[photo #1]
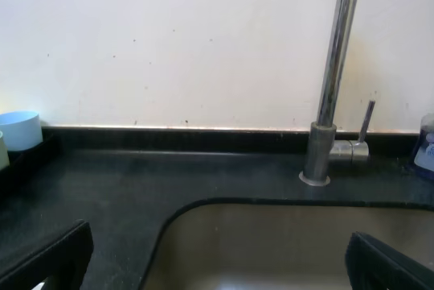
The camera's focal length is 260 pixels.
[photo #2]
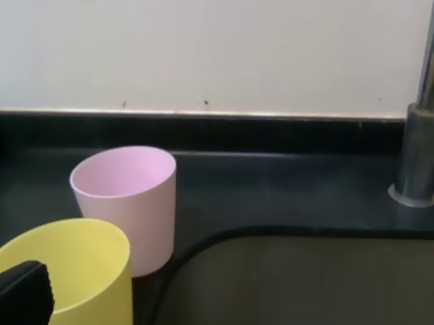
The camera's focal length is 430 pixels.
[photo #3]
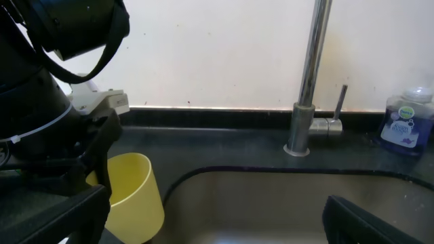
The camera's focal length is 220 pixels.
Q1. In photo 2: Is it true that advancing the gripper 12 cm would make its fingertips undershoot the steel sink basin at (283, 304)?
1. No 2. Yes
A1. 2.

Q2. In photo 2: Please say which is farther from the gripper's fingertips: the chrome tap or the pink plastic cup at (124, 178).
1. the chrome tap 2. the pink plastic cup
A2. 1.

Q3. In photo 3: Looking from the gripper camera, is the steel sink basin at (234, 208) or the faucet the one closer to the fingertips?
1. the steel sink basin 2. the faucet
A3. 1.

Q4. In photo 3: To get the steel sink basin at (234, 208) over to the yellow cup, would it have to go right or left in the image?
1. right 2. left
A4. 2.

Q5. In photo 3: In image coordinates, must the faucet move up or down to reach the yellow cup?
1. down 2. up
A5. 1.

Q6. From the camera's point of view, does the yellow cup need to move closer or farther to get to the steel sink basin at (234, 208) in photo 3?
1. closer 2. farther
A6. 2.

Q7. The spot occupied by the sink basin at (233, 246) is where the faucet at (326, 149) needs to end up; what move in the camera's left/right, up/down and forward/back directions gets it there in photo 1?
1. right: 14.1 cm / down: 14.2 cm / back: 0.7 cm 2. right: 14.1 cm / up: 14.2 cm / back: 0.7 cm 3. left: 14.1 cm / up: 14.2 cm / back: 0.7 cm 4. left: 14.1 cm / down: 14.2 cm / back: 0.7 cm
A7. 4.

